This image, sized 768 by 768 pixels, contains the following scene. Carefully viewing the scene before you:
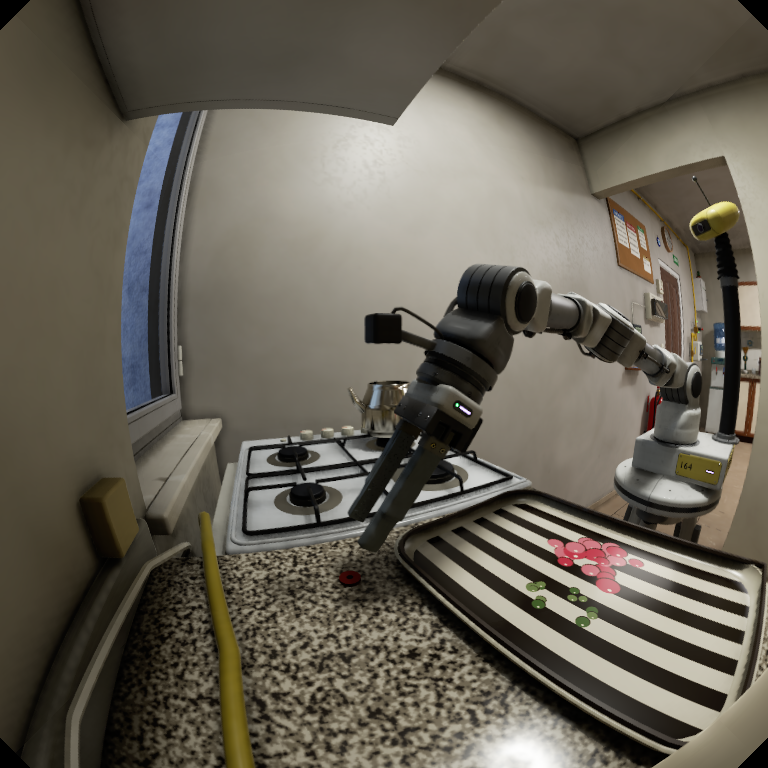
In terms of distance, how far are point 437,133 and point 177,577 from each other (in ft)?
5.39

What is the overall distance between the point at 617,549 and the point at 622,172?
2232mm

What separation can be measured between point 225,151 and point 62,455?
3.686ft

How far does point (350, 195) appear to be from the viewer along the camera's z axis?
0.98 m

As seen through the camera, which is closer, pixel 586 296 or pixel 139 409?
pixel 139 409

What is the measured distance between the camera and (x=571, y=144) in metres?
1.47

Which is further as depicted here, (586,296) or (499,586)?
(586,296)

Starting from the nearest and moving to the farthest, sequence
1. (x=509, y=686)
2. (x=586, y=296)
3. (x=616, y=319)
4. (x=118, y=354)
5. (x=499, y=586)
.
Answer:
1. (x=509, y=686)
2. (x=499, y=586)
3. (x=118, y=354)
4. (x=616, y=319)
5. (x=586, y=296)

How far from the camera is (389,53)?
0.17m

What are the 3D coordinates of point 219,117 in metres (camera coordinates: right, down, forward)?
(-0.610, -0.989, 0.753)

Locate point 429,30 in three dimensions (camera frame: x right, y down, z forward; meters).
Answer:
(0.038, -0.294, 0.139)

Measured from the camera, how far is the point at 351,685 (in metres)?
0.15

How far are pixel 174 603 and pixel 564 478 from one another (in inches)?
74.29

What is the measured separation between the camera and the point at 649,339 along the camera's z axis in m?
1.96

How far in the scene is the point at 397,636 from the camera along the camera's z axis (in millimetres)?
197

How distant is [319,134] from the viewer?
0.91 meters

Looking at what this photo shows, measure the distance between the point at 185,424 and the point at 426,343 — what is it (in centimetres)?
83.1

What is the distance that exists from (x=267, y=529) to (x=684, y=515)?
2.764 feet

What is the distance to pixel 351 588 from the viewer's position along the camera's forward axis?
0.853 ft

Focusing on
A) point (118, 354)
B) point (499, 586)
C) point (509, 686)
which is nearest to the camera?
point (509, 686)

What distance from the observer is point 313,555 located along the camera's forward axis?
0.31 metres

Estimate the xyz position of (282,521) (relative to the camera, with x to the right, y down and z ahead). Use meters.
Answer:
(-0.147, 0.199, 0.410)

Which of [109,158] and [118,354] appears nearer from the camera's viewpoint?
[109,158]
